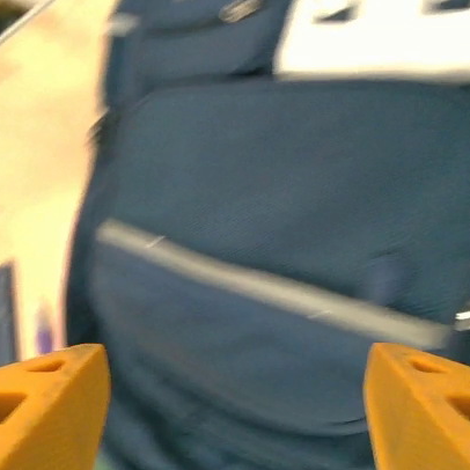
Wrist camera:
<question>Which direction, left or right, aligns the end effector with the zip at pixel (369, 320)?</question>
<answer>right</answer>
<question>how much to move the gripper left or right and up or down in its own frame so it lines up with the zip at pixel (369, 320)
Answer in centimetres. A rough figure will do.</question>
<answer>right by 5 cm; down by 5 cm</answer>
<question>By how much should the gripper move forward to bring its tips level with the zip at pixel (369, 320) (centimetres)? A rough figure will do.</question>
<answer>7 cm</answer>
